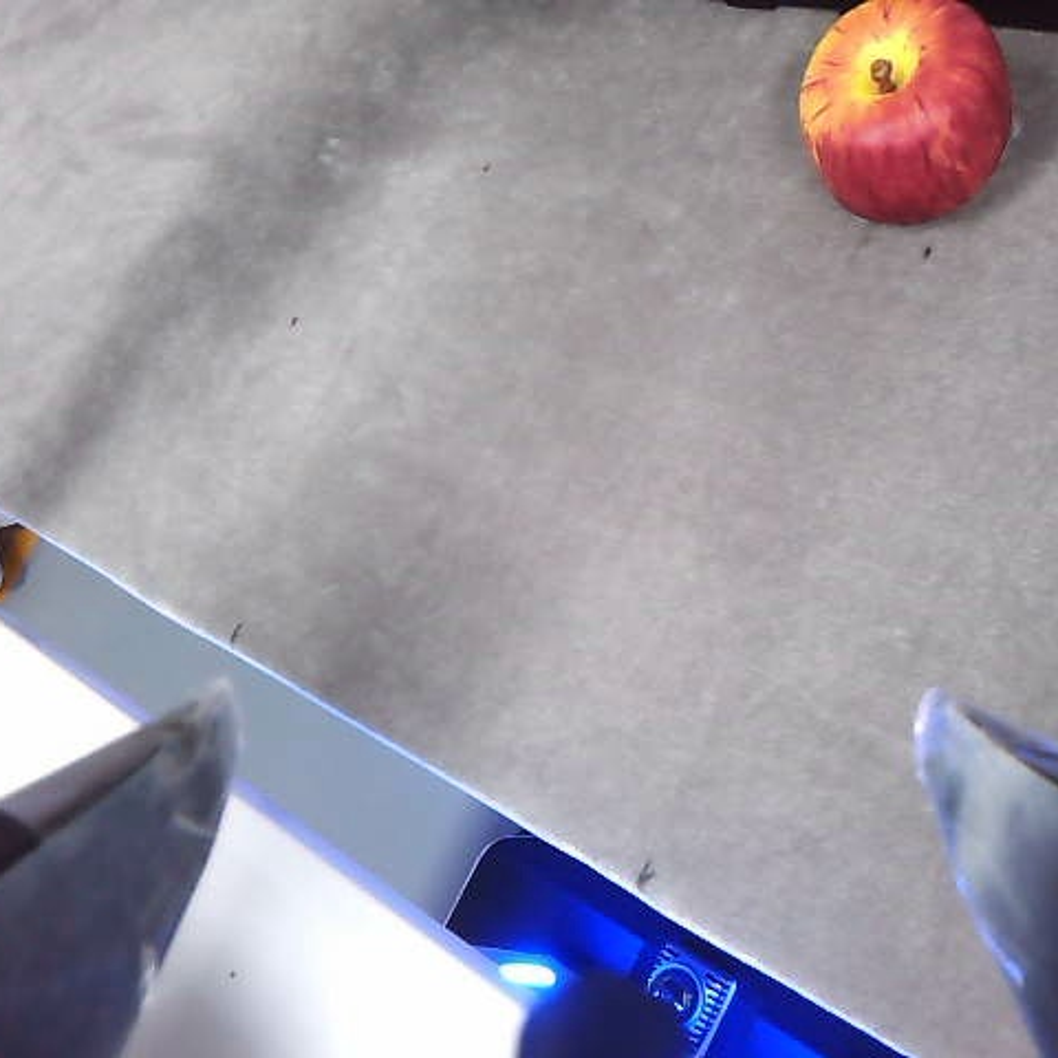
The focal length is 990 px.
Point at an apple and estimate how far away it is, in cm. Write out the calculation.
Location: (904, 93)
Edges: (801, 111), (1010, 111)
Size in the image = 1010 − 801 = 209 px
Physical size ≈ 6.9 cm
Distance from the camera = focal length × physical size ÷ size in the image = 990 × 6.9 ÷ 209 = 32.7 cm
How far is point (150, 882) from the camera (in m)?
0.107
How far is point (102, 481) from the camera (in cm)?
52.1
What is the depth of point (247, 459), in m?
0.484
